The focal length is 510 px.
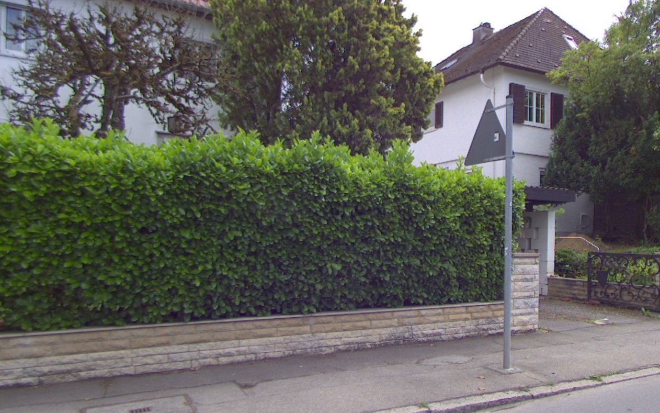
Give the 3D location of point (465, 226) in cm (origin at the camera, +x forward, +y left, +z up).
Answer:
(684, -184, -26)

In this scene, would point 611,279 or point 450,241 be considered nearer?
point 450,241

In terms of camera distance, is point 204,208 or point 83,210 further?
point 204,208

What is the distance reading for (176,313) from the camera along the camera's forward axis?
5.47 metres

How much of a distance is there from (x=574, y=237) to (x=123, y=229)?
14606mm

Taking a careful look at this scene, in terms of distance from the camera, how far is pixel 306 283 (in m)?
6.00

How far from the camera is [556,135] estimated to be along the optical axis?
16.8 metres

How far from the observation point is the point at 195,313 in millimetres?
5553

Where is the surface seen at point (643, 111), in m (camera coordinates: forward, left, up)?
(14.79, -9.45, 2.77)

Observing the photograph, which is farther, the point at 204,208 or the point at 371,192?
the point at 371,192

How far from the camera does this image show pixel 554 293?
1145cm

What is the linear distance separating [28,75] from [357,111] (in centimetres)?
589

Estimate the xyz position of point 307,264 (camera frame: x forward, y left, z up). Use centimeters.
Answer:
(593, 25, -64)

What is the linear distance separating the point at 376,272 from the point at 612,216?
52.9 feet

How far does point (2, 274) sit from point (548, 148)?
59.2ft

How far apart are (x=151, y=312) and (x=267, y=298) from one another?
1.21 meters

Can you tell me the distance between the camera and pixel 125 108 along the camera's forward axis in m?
12.9

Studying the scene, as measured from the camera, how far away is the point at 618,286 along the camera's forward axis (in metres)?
9.99

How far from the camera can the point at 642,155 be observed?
549 inches

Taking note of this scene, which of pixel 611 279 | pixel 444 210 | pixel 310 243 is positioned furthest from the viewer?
pixel 611 279

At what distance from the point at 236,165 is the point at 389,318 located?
8.68 ft

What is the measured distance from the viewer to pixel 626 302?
9.85 metres

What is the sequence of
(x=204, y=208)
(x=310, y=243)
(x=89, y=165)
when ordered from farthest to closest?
(x=310, y=243)
(x=204, y=208)
(x=89, y=165)
